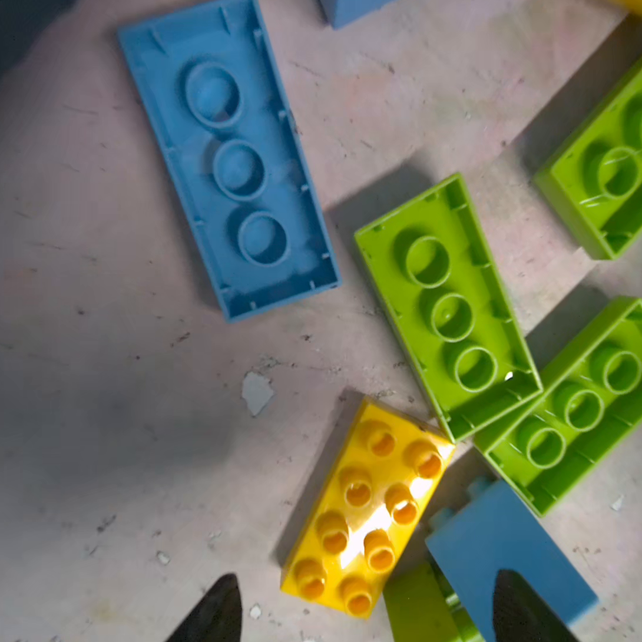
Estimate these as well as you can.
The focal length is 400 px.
From the camera's perspective, if the gripper moves sideways to knock the blue brick at (500, 543) aside, is the gripper side closest to the blue brick at (500, 543) its right or left? Right.
If the yellow brick at (365, 508) were pushed directly away from the blue brick at (500, 543), would it move to the left or right in the image? Left.
